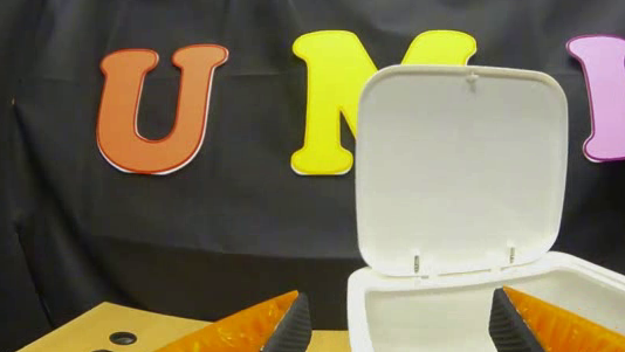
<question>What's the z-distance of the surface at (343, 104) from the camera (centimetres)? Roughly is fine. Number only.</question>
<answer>71</answer>
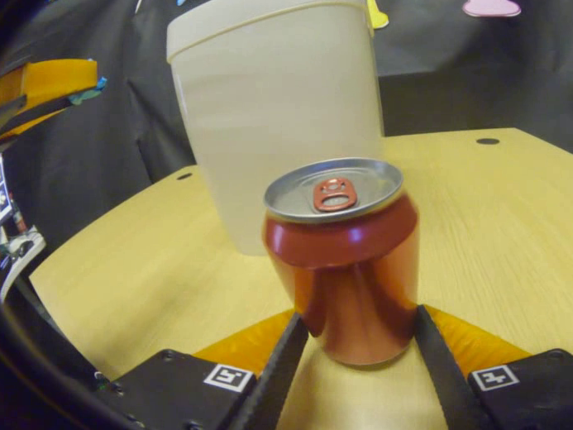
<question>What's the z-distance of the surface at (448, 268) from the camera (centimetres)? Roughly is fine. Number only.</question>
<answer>18</answer>
